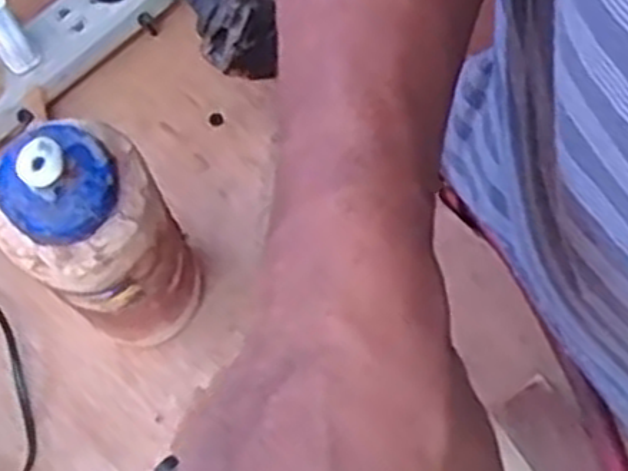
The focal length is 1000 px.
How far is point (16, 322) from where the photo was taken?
0.539 m

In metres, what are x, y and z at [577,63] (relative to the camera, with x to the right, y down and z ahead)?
(0.070, -0.046, 0.263)

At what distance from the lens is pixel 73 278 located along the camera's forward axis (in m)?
0.366

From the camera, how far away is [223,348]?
53.5cm

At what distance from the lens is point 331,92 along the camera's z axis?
28.7 centimetres

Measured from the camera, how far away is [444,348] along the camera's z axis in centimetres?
26.6

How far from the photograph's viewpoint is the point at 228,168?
559mm

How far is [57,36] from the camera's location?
0.550 meters

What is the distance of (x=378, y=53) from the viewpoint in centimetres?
28.7

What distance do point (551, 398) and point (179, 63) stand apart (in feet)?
0.903

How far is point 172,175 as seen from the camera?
0.550 m

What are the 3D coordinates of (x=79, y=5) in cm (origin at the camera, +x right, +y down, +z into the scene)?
(-13.3, -13.1, 55.5)

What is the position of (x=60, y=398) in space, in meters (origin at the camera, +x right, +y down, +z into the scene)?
(-0.129, 0.082, 0.524)
